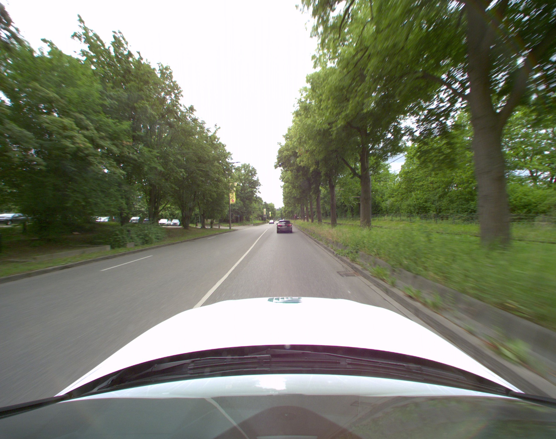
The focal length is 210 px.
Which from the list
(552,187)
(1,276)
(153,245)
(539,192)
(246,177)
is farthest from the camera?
(246,177)

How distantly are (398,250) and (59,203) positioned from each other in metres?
15.4

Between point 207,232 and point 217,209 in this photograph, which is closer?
point 207,232

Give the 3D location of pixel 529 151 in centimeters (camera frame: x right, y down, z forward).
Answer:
(2418, -647, 2030)

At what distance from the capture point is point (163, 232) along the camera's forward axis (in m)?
15.7

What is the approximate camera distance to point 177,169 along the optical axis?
43.8 ft

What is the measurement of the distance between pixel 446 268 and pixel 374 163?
705cm

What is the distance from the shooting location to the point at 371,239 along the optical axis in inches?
290

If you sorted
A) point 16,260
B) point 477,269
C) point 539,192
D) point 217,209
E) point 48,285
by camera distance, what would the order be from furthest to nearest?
point 217,209
point 539,192
point 16,260
point 48,285
point 477,269

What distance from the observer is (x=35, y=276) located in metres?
6.51

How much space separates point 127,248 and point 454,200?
31522mm

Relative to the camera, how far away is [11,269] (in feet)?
22.5

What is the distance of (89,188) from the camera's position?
9.93 m

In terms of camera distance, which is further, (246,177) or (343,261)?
(246,177)

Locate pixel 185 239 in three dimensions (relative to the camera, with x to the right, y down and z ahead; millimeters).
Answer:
(-7882, 1720, 17034)

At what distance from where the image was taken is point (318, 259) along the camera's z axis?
25.4 ft

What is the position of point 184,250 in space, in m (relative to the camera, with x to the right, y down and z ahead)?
(-5.37, 1.72, 11.43)

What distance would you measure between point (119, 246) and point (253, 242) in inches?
311

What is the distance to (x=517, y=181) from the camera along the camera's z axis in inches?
743

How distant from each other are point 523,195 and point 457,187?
6220 mm

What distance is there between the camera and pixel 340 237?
929cm

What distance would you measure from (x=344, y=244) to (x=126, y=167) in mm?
12797

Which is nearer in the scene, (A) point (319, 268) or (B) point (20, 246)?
(A) point (319, 268)
